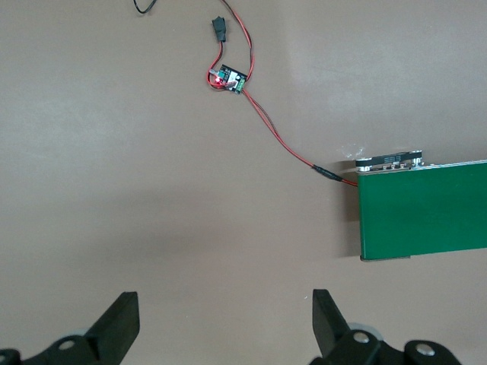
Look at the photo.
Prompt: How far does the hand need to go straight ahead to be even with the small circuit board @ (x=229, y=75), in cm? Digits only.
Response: 37.2

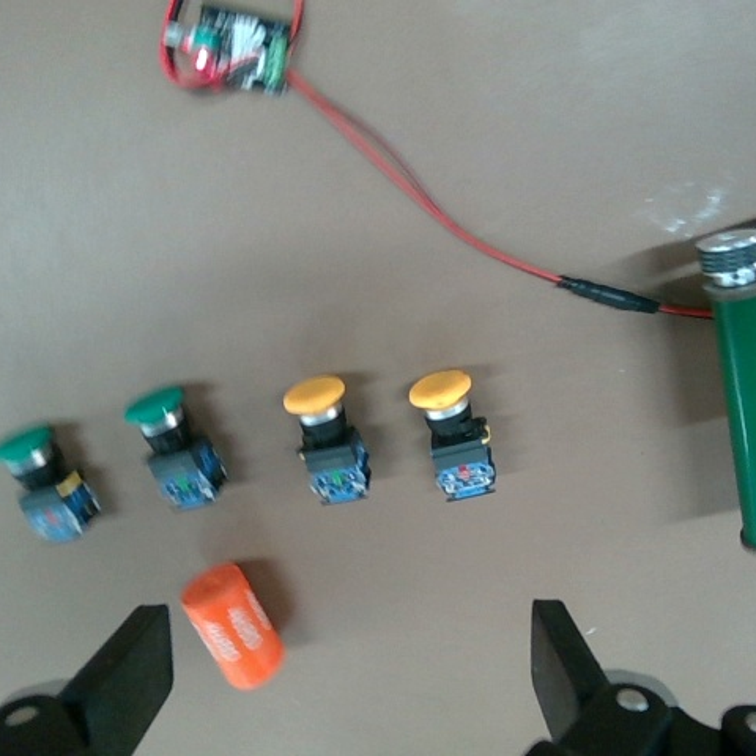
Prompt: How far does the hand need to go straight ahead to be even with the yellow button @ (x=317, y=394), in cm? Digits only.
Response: 21.1

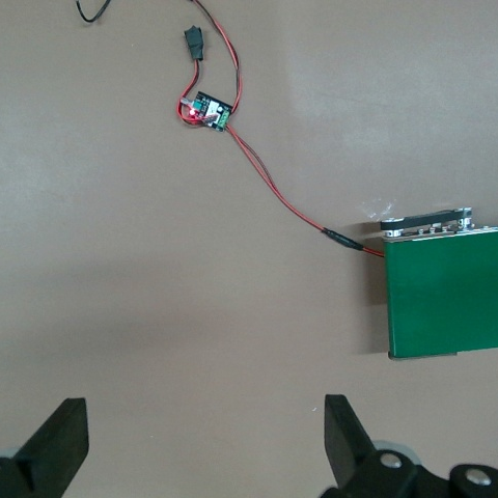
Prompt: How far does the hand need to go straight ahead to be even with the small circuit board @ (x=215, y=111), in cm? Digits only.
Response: 37.1

